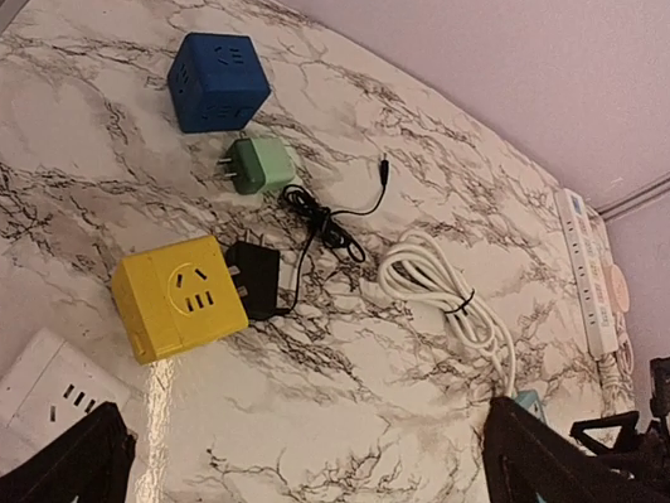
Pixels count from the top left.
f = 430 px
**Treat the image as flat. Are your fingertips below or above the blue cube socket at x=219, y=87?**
below

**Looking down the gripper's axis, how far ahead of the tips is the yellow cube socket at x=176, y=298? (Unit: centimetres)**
~11.8 cm

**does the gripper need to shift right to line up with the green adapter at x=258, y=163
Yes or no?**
no

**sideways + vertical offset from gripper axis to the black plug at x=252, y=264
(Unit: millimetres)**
left by 36 mm, down by 70 mm

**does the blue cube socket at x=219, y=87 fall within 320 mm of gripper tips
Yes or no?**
yes

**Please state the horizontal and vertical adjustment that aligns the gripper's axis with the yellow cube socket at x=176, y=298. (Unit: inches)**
left by 2.7 in, down by 1.9 in

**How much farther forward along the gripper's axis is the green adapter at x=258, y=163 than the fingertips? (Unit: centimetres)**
~25.2 cm

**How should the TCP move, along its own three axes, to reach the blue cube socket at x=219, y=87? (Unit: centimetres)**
left by 6.1 cm, up by 4.3 cm, forward by 24.5 cm

